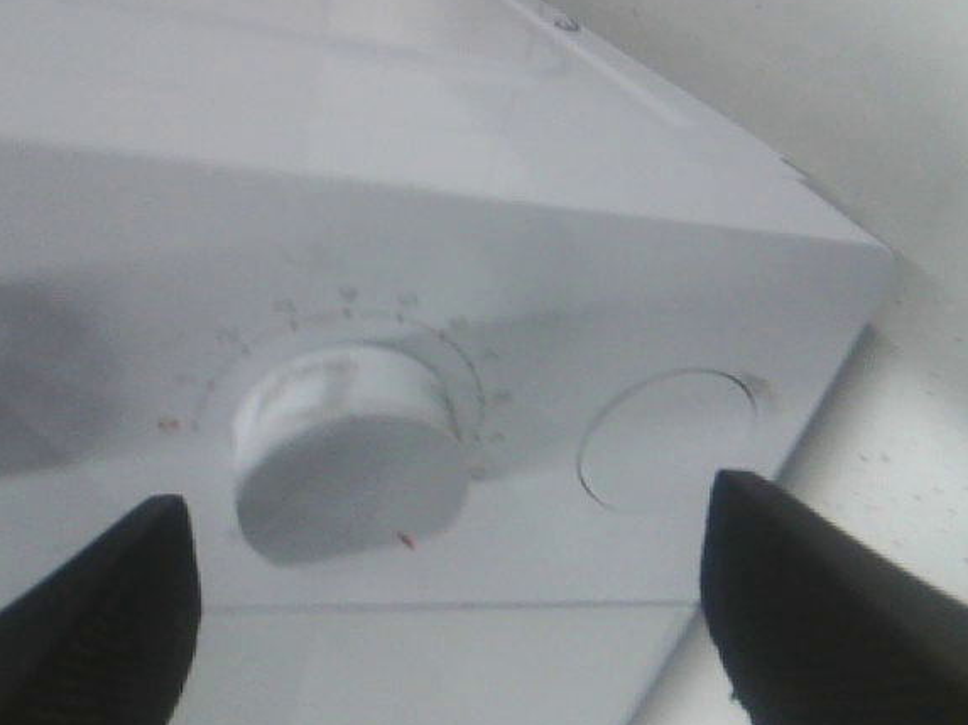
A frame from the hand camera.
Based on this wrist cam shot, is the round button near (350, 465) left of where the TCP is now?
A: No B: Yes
B
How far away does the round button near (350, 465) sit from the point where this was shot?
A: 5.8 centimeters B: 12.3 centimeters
B
